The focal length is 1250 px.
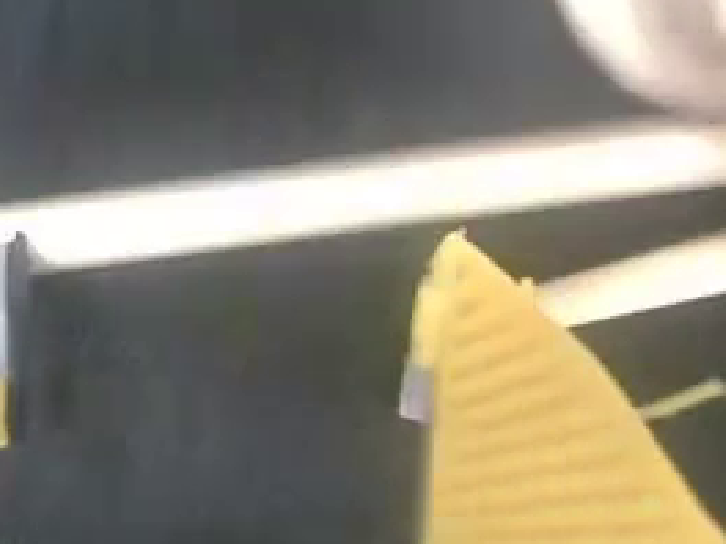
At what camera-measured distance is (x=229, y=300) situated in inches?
5.20

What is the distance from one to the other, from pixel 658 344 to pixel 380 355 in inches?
1.13

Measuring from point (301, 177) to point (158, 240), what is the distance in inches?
0.63

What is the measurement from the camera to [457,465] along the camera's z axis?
9.9cm

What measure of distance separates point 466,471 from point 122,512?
5.5cm

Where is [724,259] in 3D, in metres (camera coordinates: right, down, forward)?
(0.036, -0.002, 0.137)

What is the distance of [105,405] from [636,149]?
61mm

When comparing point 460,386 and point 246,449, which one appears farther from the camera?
point 246,449

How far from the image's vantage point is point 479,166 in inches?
5.07

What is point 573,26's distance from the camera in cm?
12.1

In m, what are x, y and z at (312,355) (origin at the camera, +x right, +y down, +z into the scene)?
(-0.005, 0.009, 0.136)

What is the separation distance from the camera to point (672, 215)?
13.4 cm

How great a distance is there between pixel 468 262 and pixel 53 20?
4.6 cm

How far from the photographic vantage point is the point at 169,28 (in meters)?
0.119

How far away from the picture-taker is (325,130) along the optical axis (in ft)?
0.411

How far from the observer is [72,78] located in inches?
4.69

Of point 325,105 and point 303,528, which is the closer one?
point 325,105

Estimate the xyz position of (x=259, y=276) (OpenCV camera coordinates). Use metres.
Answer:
(-0.011, 0.001, 0.131)

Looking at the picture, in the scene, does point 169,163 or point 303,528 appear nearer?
point 169,163

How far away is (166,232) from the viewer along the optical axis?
127mm
